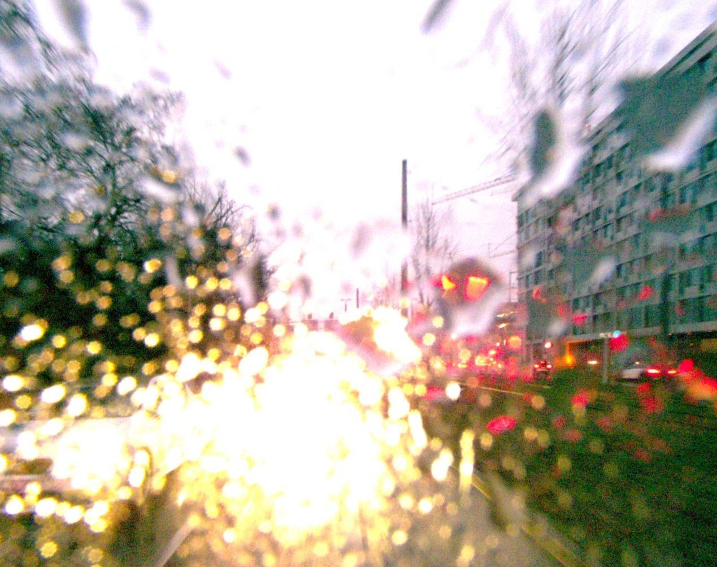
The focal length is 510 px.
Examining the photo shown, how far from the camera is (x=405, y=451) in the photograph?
28.7 feet

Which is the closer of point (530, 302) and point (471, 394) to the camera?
point (471, 394)

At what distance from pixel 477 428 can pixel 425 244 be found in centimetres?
788

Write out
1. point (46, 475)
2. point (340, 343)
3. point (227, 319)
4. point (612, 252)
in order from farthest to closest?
point (612, 252) → point (227, 319) → point (340, 343) → point (46, 475)

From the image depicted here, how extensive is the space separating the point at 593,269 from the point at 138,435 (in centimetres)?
7456

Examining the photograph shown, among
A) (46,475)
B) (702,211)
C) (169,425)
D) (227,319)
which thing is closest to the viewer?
(46,475)

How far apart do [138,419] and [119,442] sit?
0.63m

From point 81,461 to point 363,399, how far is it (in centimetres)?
1056

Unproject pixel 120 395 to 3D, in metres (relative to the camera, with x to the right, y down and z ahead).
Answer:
(-3.00, 1.40, 6.16)

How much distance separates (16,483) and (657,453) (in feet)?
28.9

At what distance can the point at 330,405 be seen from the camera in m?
15.2

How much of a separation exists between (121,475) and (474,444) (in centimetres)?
596

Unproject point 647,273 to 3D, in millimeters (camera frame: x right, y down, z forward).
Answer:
(31973, -756, 60160)

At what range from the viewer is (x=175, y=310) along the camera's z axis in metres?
26.6

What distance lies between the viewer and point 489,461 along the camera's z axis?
719 cm

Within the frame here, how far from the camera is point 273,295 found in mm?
46903

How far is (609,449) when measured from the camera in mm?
8682

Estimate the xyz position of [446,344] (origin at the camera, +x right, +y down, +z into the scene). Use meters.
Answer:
(11.20, 8.21, 67.35)

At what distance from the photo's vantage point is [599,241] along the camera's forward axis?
234 ft

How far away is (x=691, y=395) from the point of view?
65.4 ft

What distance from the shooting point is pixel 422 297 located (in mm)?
17220

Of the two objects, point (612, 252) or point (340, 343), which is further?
point (612, 252)

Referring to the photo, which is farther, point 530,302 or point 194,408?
point 530,302
